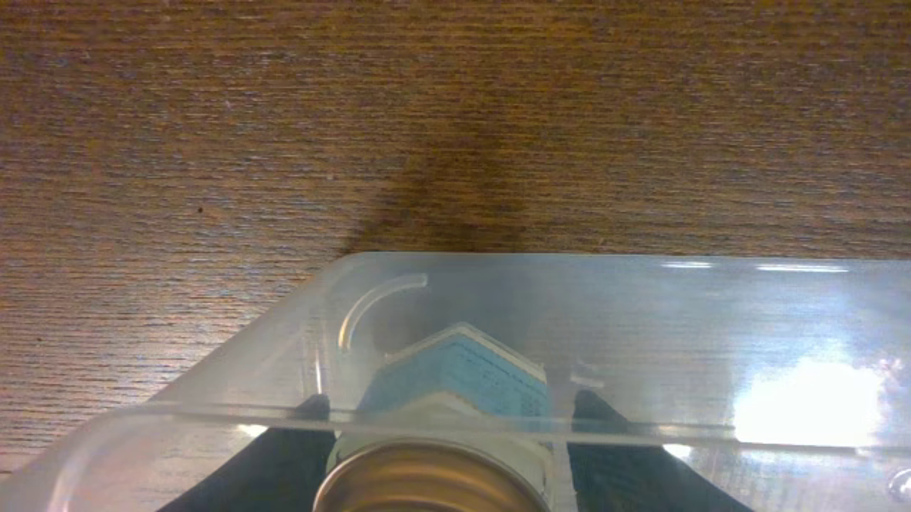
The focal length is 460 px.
what correction lines the end effector up with the container seen at x=726, y=360? horizontal and vertical
Roughly is fine.
Answer:
0.07 m right and 0.00 m up in the end effector's frame.
How far should I advance the hand so its fingertips are level with the container seen at x=726, y=360? Roughly is fine.
Answer:
The container seen at x=726, y=360: 0.02 m.
